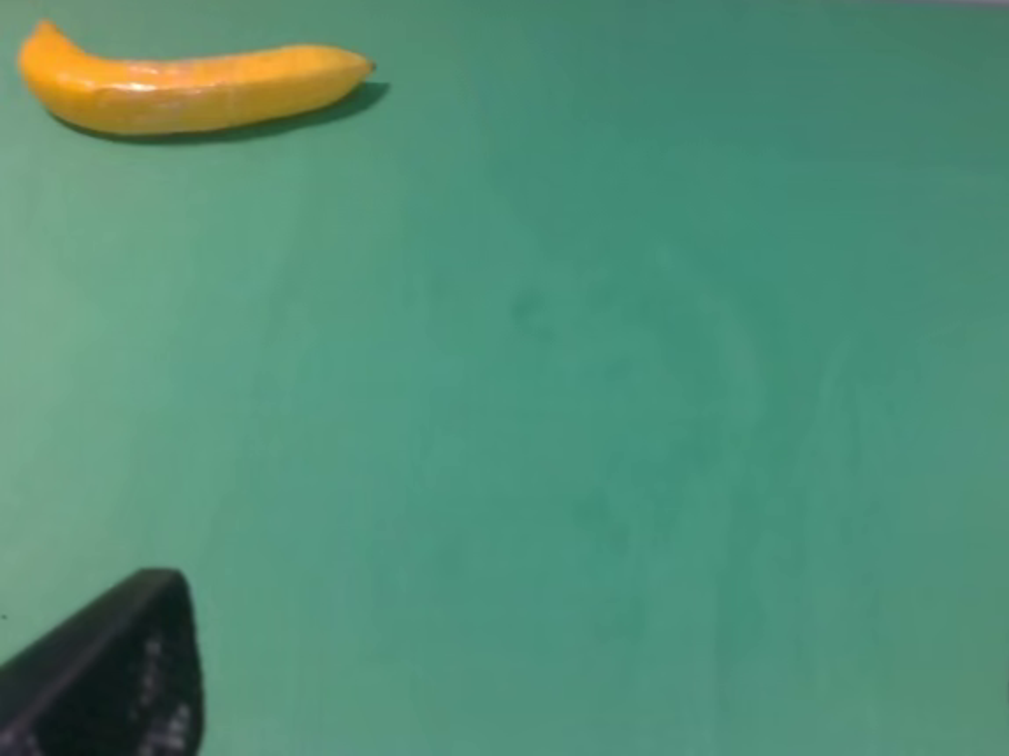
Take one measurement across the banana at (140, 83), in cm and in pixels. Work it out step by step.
Real size ≈ 16.1 cm
Edges: (22, 73), (337, 101)
Size in pixels = √((337 - 22)² + (101 - 73)²) = 316 px
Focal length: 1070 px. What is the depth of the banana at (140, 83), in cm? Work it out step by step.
Distance from the camera = focal length × real size / size in pixels = 1070 × 16.1 / 316 = 54.5 cm
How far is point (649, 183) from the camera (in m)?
0.548
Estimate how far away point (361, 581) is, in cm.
39.8
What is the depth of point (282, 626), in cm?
38.7
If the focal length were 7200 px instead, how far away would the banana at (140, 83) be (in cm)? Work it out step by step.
Distance from the camera = focal length × real size / size in pixels = 7200 × 16.1 / 316 = 366.8 cm
